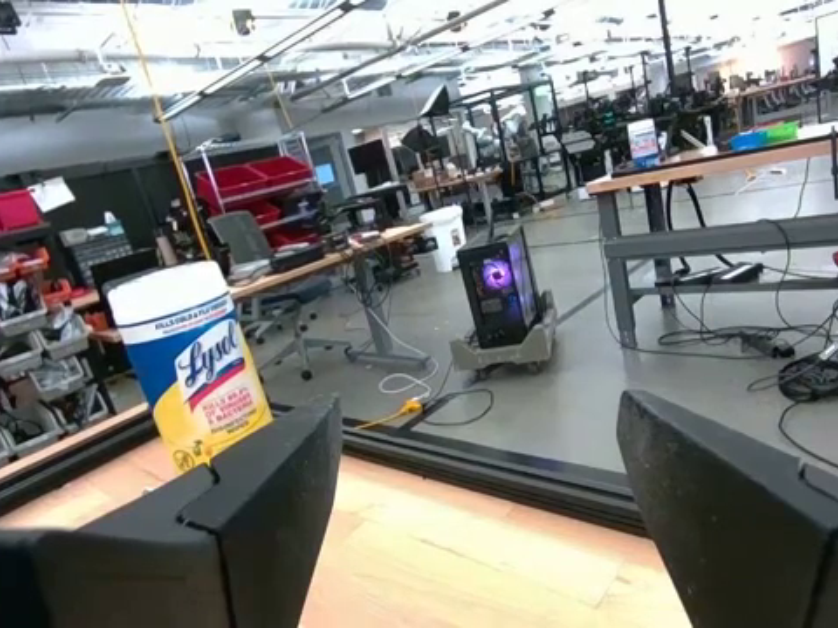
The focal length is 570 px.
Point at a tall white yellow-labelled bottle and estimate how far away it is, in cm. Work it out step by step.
Pixel: (170, 306)
Opposite edges: (140, 382), (244, 342)
Span in pixels = √((244 - 140)² + (382 - 342)²) = 111 px
Actual span ≈ 9.8 cm
Depth = focal length × actual span / span in pixels = 570 × 9.8 / 111 = 50.3 cm
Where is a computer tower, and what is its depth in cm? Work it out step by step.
Pixel: (496, 267)
Opposite edges: (490, 242), (514, 344)
Span in pixels = √((514 - 490)² + (344 - 242)²) = 105 px
Actual span ≈ 47.8 cm
Depth = focal length × actual span / span in pixels = 570 × 47.8 / 105 = 259.5 cm
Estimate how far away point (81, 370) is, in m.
2.053
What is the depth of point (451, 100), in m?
4.783
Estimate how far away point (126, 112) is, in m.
4.551
